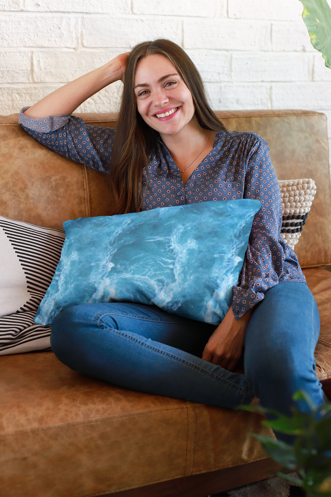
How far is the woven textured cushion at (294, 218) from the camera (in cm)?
128.0
